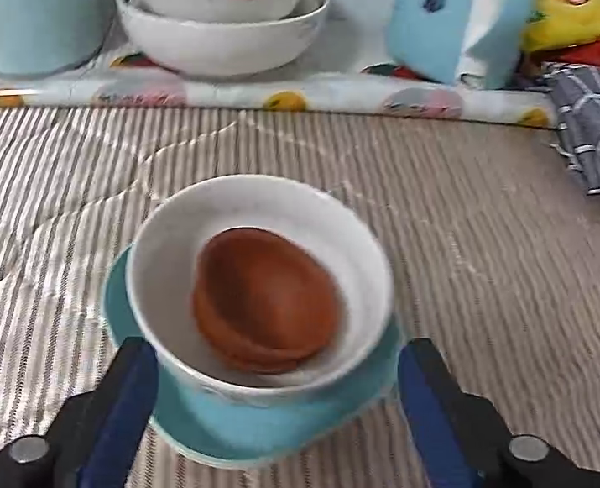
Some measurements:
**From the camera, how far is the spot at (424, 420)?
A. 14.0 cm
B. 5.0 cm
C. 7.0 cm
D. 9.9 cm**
D.

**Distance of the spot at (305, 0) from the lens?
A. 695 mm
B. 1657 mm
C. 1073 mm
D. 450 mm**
D.

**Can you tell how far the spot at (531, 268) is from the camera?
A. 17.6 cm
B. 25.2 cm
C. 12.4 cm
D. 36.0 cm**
D.

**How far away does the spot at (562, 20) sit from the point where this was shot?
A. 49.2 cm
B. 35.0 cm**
A.

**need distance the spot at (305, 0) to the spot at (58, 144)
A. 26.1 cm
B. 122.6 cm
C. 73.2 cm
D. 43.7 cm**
A.

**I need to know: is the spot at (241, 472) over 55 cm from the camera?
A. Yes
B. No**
B.

